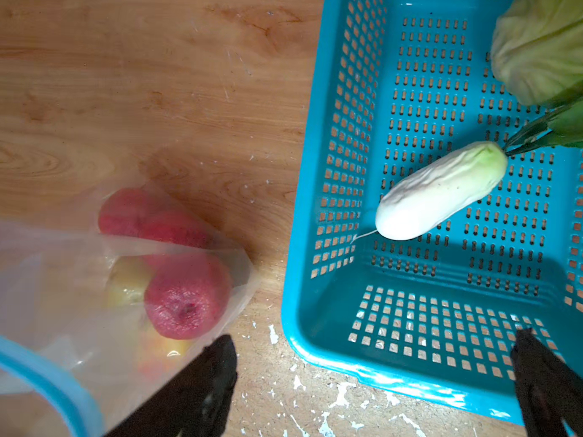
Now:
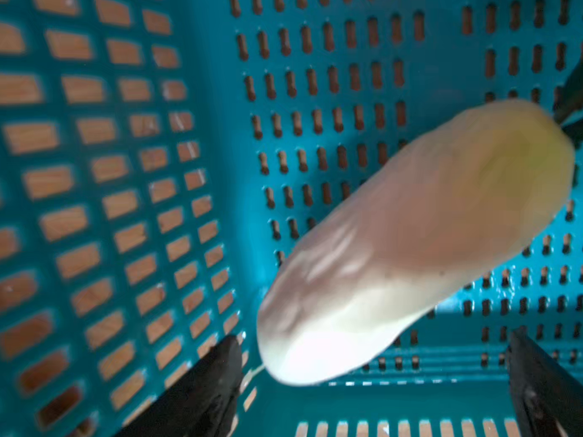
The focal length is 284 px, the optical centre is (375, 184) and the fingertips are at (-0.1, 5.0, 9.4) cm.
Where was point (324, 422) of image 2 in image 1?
[381, 288]
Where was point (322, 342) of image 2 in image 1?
[410, 206]
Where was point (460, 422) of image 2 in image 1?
[452, 302]
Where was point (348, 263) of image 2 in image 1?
[425, 181]
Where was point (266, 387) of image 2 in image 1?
[356, 260]
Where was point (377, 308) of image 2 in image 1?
[433, 195]
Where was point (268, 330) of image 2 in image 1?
[387, 203]
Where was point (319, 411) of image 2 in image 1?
[379, 283]
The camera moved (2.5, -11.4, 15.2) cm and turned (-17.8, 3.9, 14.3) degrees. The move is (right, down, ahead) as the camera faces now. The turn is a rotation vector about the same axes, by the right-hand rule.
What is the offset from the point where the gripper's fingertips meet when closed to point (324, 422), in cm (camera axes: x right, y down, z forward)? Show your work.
In image 1: (381, 288)
Lens distortion: small
With the camera's turn undone = (381, 288) rotated by (17.8, -3.9, -14.3) degrees = (375, 194)
Disparity in y = 194 - 422 = -228 px
Pixels from centre = 194 - 184 = 10 px
Depth = (focal length × move down - pixels from centre × move ahead) / disparity = (284 × (-11.4) - 10 × 15.2) / (-228) = (-3237.6 - 152) / (-228) = -3389.6 / (-228) = 14.9 cm
Right of the camera ≈ -2.6 cm
Down from the camera ≈ 11.7 cm
From the fingertips = (right, down, depth) - fingertips = (-2.6, 11.7, 14.9) - (-0.1, 5.0, 9.4) = (-2.5, 6.7, 5.5) cm
Between the fingers? no
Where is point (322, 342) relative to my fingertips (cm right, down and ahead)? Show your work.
In image 1: (410, 206)
Lens distortion: small
With the camera's turn undone = (410, 206) rotated by (17.8, -3.9, -14.3) degrees = (385, 110)
Disparity in y = 110 - 342 = -232 px
Pixels from centre = 110 - 184 = -74 px
Depth = (focal length × move down - pixels from centre × move ahead) / disparity = (284 × (-11.4) - (-74) × 15.2) / (-232) = (-3237.6 - (-1124.8)) / (-232) = -2112.8 / (-232) = 9.1 cm
Right of the camera ≈ -1.7 cm
Down from the camera ≈ 4.8 cm
From the fingertips = (right, down, depth) - fingertips = (-1.7, 4.8, 9.1) - (-0.1, 5.0, 9.4) = (-1.6, -0.2, -0.3) cm
Between the fingers? yes
